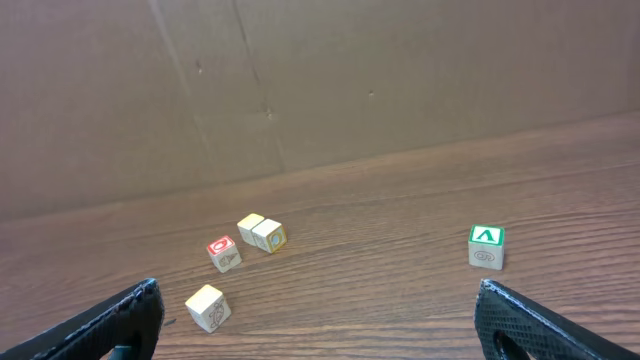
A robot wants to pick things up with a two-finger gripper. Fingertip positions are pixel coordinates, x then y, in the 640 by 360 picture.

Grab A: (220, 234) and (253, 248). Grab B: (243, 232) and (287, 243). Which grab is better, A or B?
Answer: B

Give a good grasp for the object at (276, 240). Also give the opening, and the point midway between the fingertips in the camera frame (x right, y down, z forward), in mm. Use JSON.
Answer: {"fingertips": [[235, 241], [289, 241]], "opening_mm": 84, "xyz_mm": [-75, 86, 443]}

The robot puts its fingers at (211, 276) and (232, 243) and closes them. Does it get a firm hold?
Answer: Yes

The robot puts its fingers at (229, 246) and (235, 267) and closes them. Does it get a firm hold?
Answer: Yes

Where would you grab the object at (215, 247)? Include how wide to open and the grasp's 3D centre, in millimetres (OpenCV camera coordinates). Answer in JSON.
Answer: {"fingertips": [[207, 270], [245, 248]], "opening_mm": 54, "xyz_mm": [-118, 106, 426]}

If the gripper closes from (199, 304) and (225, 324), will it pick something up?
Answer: Yes

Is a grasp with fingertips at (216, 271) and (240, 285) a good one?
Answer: No

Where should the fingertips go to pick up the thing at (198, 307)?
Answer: [[181, 341], [240, 291]]

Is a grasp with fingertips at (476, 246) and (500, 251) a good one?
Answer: No

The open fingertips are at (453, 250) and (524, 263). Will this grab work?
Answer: Yes

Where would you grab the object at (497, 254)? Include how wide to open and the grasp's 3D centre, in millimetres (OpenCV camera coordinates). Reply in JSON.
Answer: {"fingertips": [[459, 249], [515, 256]], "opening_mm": 51, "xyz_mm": [172, 76, 328]}

